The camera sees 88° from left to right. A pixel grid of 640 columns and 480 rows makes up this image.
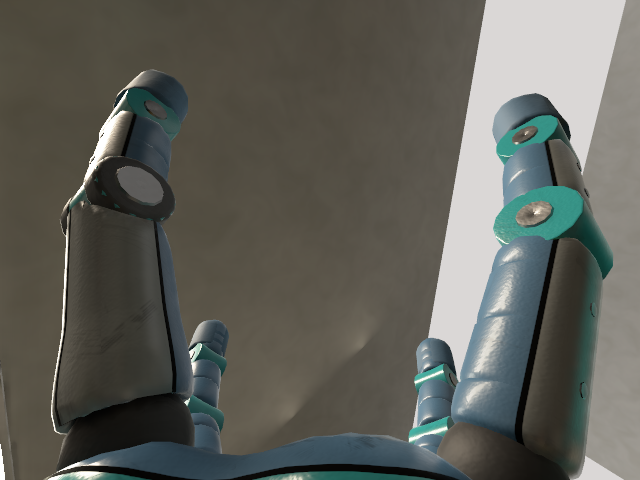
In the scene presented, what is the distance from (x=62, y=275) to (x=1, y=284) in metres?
0.318

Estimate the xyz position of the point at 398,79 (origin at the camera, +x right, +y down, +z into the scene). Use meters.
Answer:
(0.859, -1.756, 3.611)

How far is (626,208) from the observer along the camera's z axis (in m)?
6.192

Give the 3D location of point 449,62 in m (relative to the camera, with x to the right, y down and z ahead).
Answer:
(1.565, -2.145, 3.988)

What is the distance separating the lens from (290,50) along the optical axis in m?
2.876

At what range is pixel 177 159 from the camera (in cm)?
257.1

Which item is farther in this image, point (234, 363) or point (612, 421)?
point (612, 421)

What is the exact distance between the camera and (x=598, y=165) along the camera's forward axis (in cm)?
651.0

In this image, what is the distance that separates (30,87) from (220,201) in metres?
1.367

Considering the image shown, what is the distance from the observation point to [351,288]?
3.916 m

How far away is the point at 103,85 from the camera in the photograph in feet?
7.286

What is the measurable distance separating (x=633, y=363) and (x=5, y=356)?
9.079 meters

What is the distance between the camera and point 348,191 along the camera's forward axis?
3.570 metres

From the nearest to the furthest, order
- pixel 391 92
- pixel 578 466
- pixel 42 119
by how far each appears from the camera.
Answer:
pixel 578 466
pixel 42 119
pixel 391 92

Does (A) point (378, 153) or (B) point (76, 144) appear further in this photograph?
(A) point (378, 153)

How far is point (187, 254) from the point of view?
277.3 centimetres

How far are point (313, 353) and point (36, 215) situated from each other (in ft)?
9.310

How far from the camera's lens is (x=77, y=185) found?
2262 millimetres

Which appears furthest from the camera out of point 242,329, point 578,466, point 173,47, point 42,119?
point 242,329

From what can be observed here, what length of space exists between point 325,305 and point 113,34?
9.802 feet

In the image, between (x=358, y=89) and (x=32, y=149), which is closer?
(x=32, y=149)

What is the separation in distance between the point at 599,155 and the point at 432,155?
471.4 cm

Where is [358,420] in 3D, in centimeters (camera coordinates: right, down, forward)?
(53.0, 248.6, 454.4)
